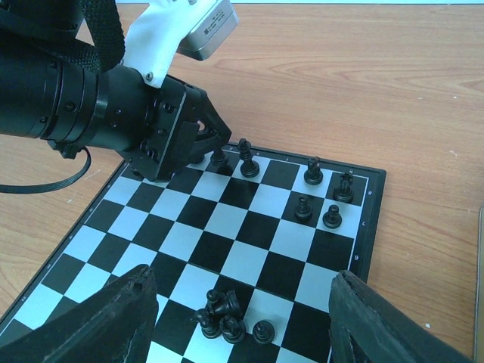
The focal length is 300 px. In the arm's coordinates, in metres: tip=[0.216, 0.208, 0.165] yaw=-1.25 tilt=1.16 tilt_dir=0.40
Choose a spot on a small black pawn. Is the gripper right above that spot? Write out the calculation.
Small black pawn: at (331, 218)
Where the gripper would land: (283, 349)
Error right in the picture ≈ 0.048 m
Error up in the picture ≈ 0.095 m
Picture right, in the arm's axes = (cos(yaw), sin(yaw)) = (cos(-1.25), sin(-1.25)) = (0.315, -0.949)
Picture up, in the arm's axes = (-sin(yaw), cos(yaw)) = (0.949, 0.315)
Move = error right * picture right + error up * picture up = 0.048 * (0.315, -0.949) + 0.095 * (0.949, 0.315) = (0.105, -0.016) m
Goal = tip + move = (0.216, 0.208) + (0.105, -0.016) = (0.321, 0.192) m
Length of the move = sqrt(0.105^2 + (-0.016)^2) = 0.106 m
Lined up (within 0.02 m)? 0.106 >= 0.02, so no
